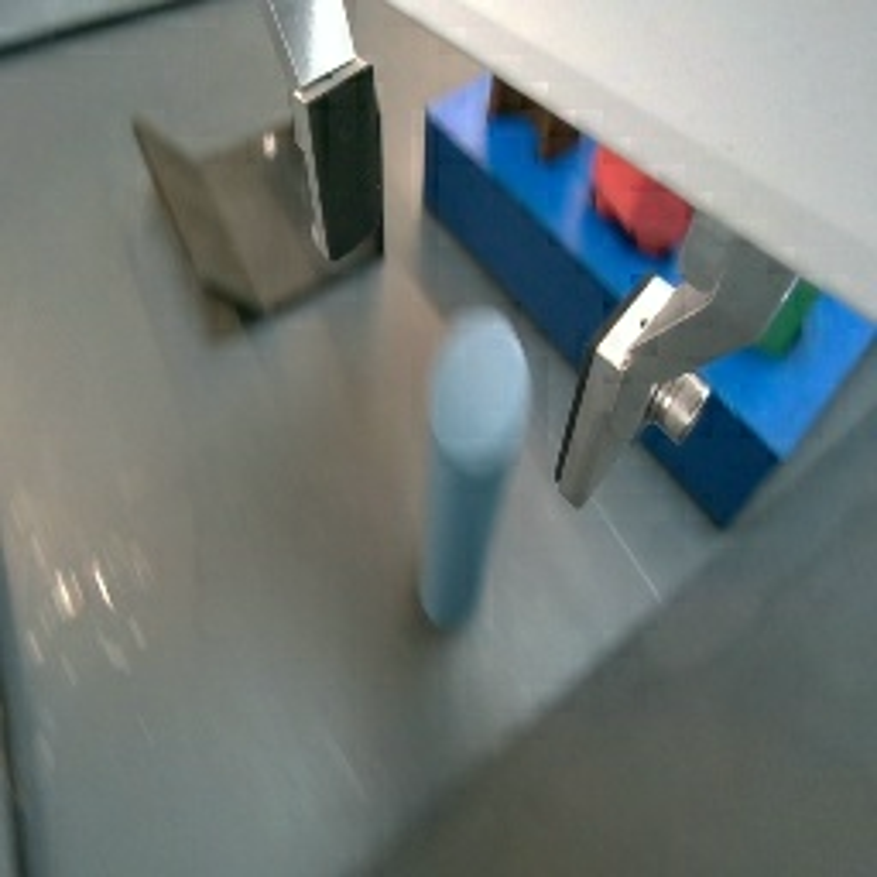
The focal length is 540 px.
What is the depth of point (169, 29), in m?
0.430
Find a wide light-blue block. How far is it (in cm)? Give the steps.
Pixel: (481, 395)
Endpoints: (430, 466), (509, 469)
Size in the image = √((509 − 430)² + (469 − 466)²) = 79 px
Physical size ≈ 2.3 cm
Distance from the camera = focal length × physical size ÷ size in the image = 540 × 2.3 ÷ 79 = 15.7 cm
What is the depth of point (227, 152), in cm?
35.3
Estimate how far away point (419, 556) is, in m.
0.243
